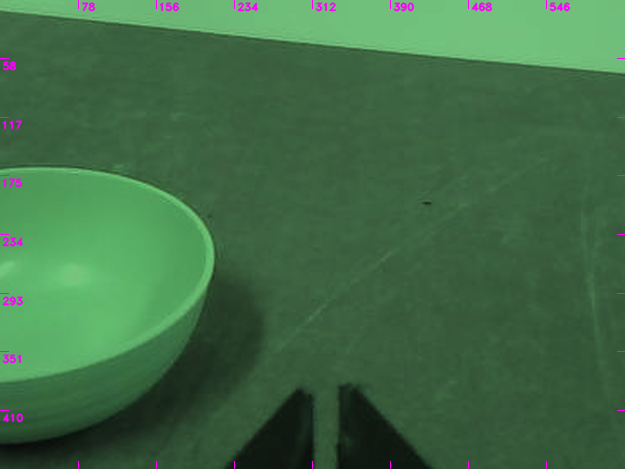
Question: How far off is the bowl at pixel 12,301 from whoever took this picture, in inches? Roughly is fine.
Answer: 14

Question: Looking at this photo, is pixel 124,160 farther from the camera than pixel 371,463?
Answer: Yes.

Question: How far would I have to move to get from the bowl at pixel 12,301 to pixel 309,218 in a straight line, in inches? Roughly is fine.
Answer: 6

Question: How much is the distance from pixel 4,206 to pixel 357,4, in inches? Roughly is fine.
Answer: 17

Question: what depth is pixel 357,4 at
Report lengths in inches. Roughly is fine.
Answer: 27

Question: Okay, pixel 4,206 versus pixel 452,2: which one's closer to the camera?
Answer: pixel 4,206

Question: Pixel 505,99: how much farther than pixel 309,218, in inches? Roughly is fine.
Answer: 8

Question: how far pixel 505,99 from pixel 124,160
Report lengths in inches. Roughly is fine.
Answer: 13

